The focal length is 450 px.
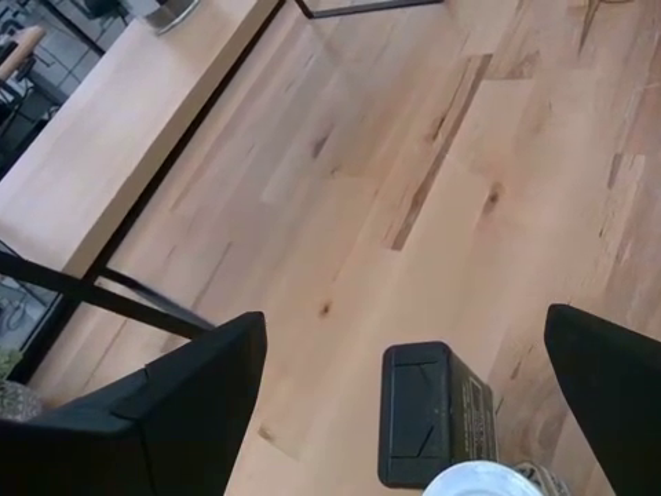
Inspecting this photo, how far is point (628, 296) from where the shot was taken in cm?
22.9

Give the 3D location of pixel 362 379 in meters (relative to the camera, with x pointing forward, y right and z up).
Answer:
(0.290, 0.022, -0.086)

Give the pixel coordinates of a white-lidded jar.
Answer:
(482, 478)

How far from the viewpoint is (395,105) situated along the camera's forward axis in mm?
405

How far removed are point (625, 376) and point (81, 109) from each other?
0.414 meters

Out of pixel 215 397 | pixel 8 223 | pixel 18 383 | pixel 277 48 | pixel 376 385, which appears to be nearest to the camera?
pixel 215 397

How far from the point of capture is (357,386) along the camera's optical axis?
0.290m

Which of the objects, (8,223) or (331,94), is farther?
(331,94)

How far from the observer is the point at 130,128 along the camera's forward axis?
0.991ft

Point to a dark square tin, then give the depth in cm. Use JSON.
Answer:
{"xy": [427, 412], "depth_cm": 17.4}

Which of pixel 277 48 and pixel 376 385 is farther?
pixel 277 48

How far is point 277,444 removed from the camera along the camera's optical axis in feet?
0.983

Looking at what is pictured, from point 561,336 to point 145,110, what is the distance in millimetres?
293

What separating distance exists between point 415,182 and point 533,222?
10.1 cm

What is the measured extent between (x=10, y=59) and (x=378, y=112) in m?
2.605

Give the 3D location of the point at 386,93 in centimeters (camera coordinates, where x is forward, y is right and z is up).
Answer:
(42.1, 5.3, 14.7)

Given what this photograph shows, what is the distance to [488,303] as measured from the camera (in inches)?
10.62

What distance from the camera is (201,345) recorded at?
0.275 ft

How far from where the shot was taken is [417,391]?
181 millimetres
